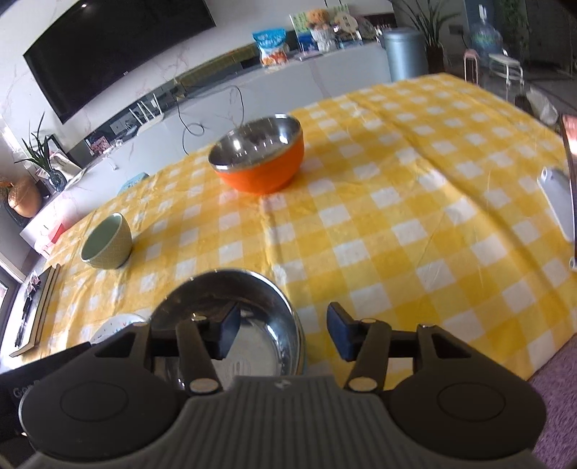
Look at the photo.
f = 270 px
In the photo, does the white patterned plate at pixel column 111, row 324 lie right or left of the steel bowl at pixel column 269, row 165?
Left.

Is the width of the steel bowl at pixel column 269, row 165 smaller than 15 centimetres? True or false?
True.

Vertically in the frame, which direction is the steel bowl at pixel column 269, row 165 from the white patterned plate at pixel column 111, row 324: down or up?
Up.

